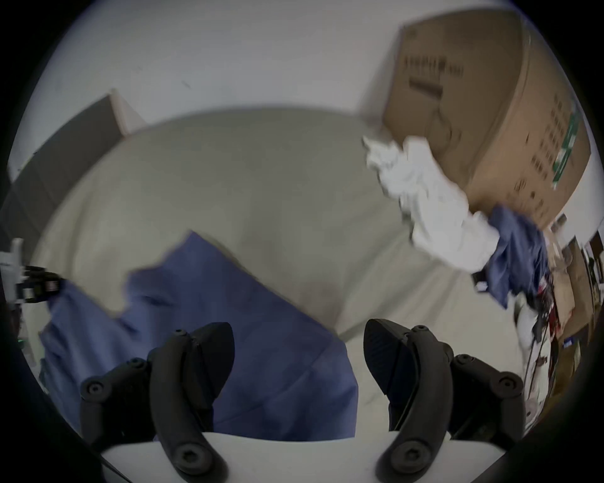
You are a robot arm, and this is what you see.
1. How far into the scene is point (240, 122), counting from the camera? Give it in cm.
Roughly 43 cm.
2. Which one is farther, camera-wise: point (432, 154) or point (377, 94)?
Point (377, 94).
3. Is the camera more than 40 cm away from point (266, 236)? (yes/no)
No.
4. Is point (306, 332) at less than 10 cm from the camera? (yes/no)
No.
5. Tell me how far into the scene point (380, 232) sits, measured from the camera. Give it in cm.
Roughly 20 cm.
6. Measure how far point (377, 94) and point (306, 332) are from each other. Give it in cm.
Roughly 85 cm.
7. What's the distance to point (388, 106) from the camera position? Give it in cm.
Roughly 53 cm.
